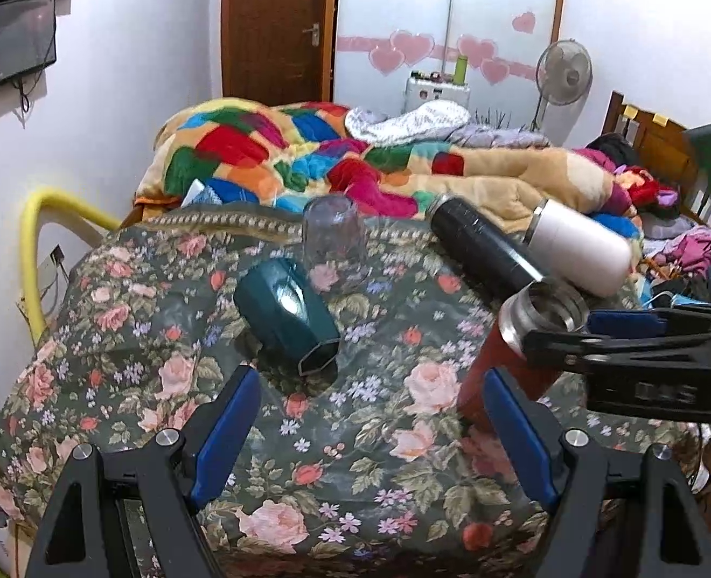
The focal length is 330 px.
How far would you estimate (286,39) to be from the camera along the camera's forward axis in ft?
6.54

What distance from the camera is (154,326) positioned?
0.33 m

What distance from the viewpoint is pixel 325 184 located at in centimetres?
74.2

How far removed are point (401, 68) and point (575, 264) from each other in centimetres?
195.3

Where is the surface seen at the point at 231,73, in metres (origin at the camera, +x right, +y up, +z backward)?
(-1.036, 1.736, -2.142)

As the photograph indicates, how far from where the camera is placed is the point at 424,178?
2.382 feet

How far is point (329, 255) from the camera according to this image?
0.32 m

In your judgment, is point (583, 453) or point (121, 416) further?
point (121, 416)

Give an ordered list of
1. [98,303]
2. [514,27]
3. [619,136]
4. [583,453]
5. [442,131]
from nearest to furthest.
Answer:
[583,453], [98,303], [442,131], [619,136], [514,27]

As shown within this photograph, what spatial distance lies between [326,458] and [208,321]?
19.2 centimetres

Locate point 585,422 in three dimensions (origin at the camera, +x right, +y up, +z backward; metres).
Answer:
(0.206, -0.123, -0.229)

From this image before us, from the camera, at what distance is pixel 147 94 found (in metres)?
1.34

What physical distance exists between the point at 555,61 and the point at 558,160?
120.6cm

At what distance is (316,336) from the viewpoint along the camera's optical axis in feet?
0.81

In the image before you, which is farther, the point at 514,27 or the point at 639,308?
the point at 514,27

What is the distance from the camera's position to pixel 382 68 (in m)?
1.74

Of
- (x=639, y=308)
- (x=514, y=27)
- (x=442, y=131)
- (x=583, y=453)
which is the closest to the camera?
(x=583, y=453)

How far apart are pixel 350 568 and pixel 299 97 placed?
281.3 cm

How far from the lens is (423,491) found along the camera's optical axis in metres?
0.20

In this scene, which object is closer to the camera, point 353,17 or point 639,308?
point 639,308

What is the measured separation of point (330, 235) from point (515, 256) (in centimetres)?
18.5

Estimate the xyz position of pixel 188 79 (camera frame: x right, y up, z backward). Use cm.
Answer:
(-121.0, 147.2, -178.9)

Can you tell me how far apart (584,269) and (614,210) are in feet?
1.84
